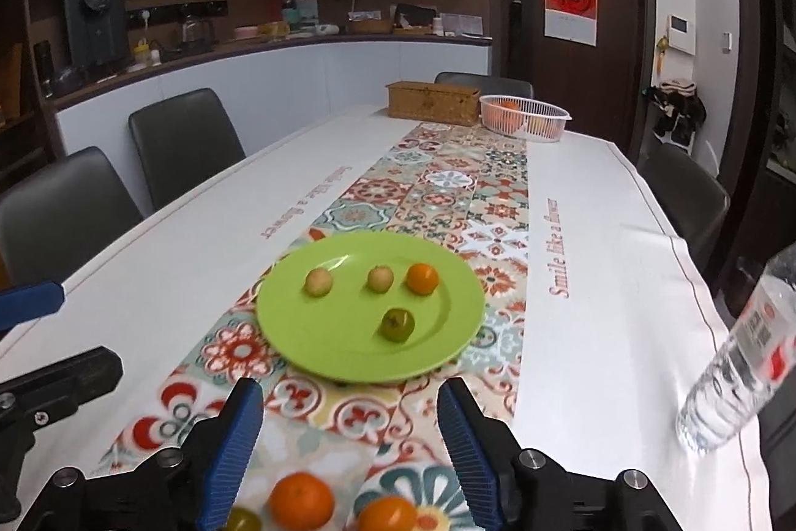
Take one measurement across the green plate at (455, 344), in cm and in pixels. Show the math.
Real span ~ 21.2 cm
Edge pixels: (256, 303), (485, 310)
Span in the image = sqrt((485 - 256)**2 + (310 - 303)**2) = 229 px
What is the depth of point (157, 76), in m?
0.950
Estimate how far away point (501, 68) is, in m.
1.739
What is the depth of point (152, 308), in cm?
38.5
